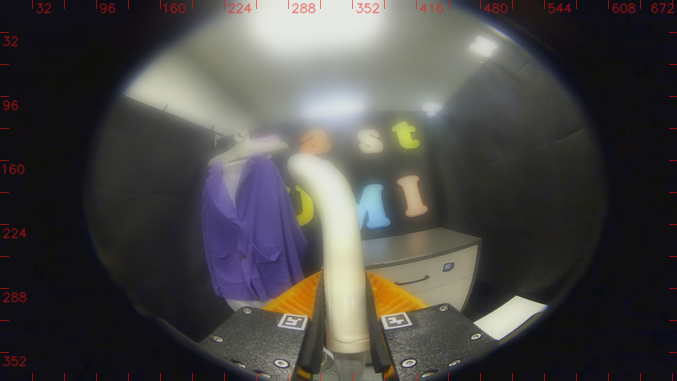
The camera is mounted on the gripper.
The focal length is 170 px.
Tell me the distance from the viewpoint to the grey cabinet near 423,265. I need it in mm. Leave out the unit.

444

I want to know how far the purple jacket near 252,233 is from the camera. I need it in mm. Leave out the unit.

463

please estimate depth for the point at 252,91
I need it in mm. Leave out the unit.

2075

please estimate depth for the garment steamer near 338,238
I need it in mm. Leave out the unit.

129

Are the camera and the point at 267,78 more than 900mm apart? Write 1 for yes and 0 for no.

1

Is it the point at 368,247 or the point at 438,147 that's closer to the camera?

point at 368,247

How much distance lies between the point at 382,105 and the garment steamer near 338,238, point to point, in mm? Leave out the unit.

3579

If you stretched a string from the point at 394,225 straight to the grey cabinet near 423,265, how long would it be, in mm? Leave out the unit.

583

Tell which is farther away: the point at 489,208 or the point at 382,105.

point at 382,105

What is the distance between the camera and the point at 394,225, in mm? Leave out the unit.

1022

